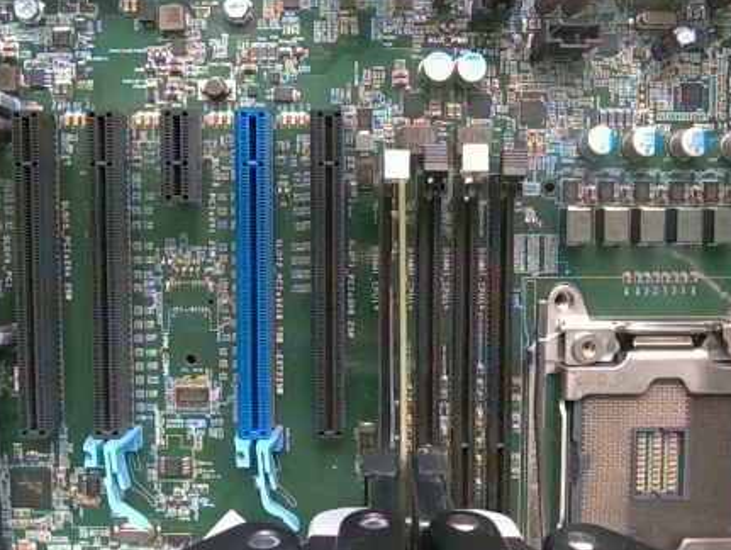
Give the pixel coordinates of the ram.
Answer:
(397, 323)

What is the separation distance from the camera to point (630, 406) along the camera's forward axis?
0.19 m

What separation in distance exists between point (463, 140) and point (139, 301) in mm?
103

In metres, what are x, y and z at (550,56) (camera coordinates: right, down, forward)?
(0.053, -0.062, 0.187)

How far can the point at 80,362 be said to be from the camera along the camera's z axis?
19.3cm

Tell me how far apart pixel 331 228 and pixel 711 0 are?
12.6cm

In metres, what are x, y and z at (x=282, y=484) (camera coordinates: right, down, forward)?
(-0.024, 0.061, 0.197)

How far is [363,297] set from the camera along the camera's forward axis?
0.631ft

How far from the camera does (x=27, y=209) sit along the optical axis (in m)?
0.18

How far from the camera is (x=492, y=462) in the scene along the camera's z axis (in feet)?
0.64

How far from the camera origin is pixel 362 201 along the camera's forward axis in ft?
0.62

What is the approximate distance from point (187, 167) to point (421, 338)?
81 mm

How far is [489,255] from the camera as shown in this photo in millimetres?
191

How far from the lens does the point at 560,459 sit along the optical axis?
0.641 ft

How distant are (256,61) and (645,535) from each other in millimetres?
177
